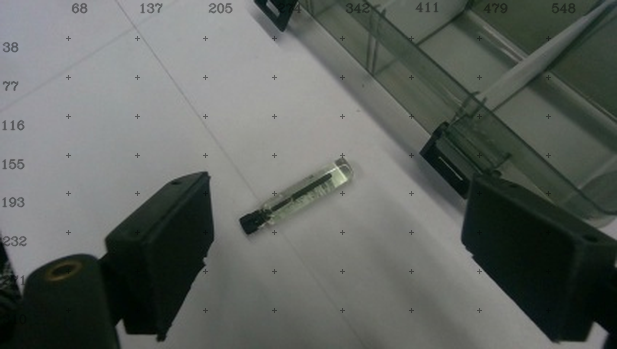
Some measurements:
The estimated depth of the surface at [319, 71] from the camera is 6.3 in.
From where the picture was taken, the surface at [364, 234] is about 5.2 in away.
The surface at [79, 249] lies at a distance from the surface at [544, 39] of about 8.9 in.
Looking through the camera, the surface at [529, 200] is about 2.9 in away.
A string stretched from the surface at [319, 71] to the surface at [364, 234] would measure 3.3 in.
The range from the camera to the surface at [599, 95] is 5.2 in.
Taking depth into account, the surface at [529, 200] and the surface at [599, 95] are 3.9 in apart.
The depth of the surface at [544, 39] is 5.4 in.
